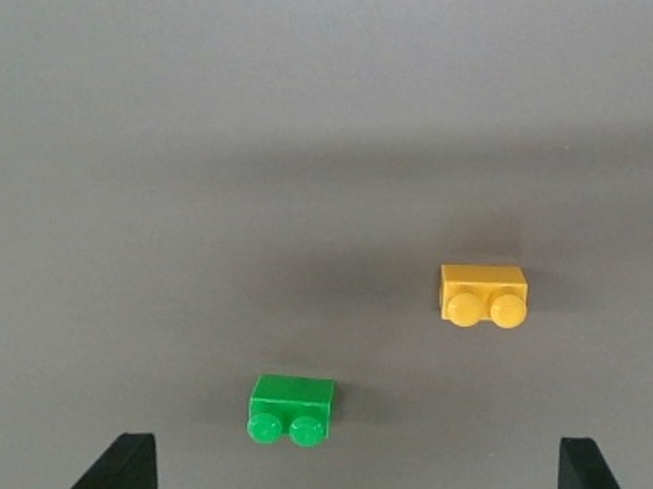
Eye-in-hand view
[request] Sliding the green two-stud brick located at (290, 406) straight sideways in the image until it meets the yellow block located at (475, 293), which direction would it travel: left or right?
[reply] right
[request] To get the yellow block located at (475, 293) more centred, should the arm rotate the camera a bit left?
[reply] no
